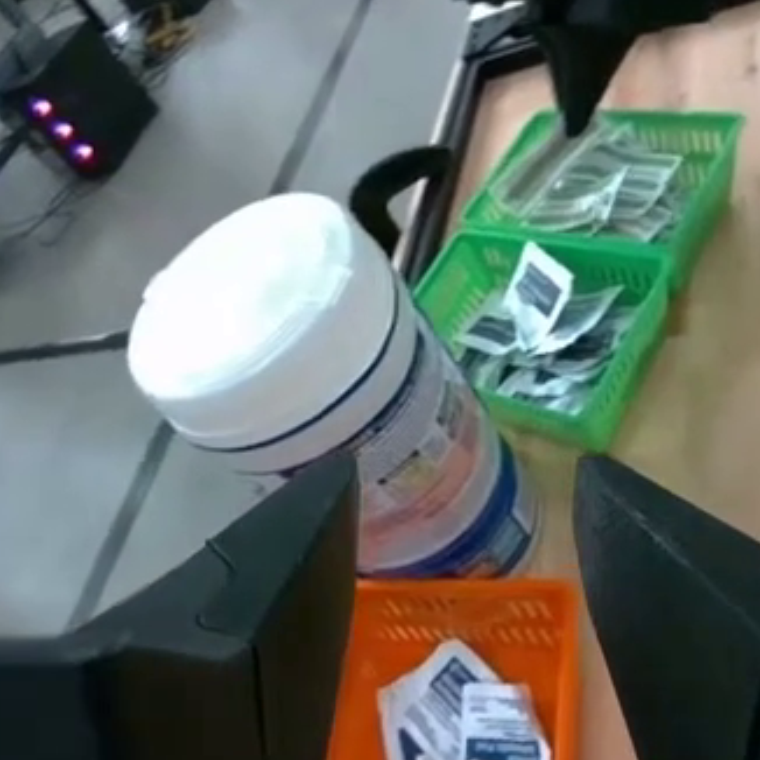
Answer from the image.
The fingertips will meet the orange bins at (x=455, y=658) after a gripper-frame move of 0.9 cm to the right, 20.9 cm down and 20.2 cm forward.
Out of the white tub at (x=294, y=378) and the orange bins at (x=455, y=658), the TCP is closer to the white tub.
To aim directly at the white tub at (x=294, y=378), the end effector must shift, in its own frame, down.
